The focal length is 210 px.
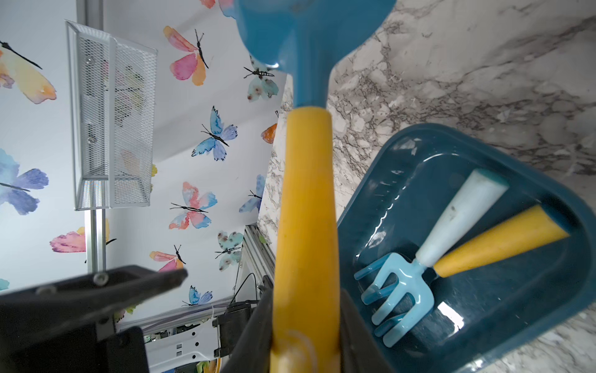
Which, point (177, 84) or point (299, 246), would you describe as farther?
point (177, 84)

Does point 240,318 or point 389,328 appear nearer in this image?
point 389,328

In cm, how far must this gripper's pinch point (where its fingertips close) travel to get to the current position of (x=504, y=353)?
14.8

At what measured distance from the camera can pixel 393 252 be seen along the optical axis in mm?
272

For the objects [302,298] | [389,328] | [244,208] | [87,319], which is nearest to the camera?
[302,298]

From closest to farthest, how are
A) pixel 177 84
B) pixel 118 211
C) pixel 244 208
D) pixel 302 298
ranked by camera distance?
pixel 302 298 → pixel 177 84 → pixel 118 211 → pixel 244 208

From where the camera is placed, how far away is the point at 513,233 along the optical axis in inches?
6.55

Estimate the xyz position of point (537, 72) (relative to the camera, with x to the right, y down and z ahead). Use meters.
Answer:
(0.200, -0.088, 0.174)

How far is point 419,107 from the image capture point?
255 millimetres

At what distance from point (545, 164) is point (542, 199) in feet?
0.088

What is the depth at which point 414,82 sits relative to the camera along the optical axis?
261 millimetres

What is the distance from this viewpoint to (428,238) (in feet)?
0.687

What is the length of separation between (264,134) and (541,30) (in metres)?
0.573

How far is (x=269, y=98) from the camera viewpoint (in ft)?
2.044

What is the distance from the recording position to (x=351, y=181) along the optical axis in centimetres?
34.2

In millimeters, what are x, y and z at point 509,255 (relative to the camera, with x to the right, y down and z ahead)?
(174, 54, 171)

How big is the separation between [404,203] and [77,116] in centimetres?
58.2

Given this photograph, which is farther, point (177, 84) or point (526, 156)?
point (177, 84)

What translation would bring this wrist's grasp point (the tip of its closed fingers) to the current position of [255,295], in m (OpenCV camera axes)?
(-0.140, 0.263, 0.543)

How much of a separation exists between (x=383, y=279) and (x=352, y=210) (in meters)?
0.096

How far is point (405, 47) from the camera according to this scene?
27.2cm

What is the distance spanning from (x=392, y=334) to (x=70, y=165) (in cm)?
69.8

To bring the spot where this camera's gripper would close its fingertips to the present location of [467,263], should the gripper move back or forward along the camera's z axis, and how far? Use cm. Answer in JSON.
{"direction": "forward", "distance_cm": 9.8}

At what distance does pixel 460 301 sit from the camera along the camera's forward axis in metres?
0.211

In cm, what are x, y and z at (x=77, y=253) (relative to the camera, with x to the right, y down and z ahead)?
(-55.8, 16.1, 52.3)

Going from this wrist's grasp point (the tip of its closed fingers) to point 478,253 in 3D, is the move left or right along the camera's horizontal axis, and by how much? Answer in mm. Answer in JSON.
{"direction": "right", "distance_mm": 154}

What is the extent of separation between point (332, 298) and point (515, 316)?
209 millimetres
